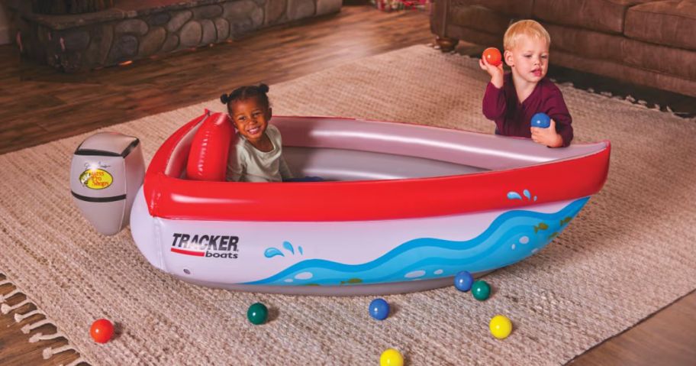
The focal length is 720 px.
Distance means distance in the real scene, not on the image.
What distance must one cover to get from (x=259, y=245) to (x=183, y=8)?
2.63m

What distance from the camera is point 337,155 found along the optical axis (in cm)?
225

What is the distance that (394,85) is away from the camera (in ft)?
11.5

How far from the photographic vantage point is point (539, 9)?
3.35 metres

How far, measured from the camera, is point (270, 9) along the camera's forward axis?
14.8 ft

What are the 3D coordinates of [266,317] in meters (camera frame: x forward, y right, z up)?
(1.82, -0.21, -0.34)

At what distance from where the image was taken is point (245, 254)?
5.77ft

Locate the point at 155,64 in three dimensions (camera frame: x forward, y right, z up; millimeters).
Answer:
(3893, -1045, 642)

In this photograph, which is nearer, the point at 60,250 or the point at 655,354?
the point at 655,354

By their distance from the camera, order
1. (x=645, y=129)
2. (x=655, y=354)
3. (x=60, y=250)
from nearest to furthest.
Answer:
(x=655, y=354)
(x=60, y=250)
(x=645, y=129)

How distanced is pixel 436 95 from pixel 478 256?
1.67 meters

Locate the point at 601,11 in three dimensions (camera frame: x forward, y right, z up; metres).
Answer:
(3.12, 1.10, 0.74)

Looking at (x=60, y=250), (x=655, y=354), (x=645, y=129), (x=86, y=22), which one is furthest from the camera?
(x=86, y=22)

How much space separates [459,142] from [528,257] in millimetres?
386

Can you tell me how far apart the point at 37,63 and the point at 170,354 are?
2679 millimetres

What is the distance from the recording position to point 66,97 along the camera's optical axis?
3391mm

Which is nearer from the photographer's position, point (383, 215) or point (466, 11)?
point (383, 215)

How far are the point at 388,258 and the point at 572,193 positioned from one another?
1.61 feet

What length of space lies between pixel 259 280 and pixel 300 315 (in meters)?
0.14

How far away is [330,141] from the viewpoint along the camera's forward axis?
2.24 meters

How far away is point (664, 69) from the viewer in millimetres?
3008

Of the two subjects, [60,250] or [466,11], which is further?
[466,11]

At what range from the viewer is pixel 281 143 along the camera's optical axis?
223 centimetres
